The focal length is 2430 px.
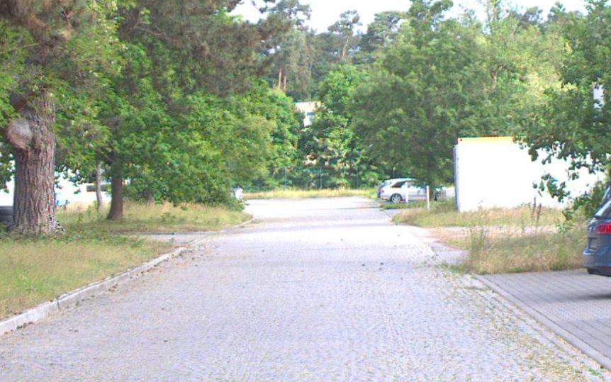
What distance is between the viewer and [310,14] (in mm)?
60486

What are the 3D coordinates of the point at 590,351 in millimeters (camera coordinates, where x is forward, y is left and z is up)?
(22574, -2648, -1478)

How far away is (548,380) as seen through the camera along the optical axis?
18.6 metres

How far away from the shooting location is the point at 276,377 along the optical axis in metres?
18.7

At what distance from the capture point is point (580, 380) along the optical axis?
18.6 meters

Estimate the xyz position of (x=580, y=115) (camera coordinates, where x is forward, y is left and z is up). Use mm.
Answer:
(42146, -4766, 1295)

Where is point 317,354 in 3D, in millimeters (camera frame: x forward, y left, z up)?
(21034, -99, -1412)

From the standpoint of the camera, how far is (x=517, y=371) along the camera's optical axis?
63.0 ft

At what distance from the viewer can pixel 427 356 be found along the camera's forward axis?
824 inches

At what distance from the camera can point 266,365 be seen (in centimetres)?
1990

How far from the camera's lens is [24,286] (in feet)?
102

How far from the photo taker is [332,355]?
68.8 ft
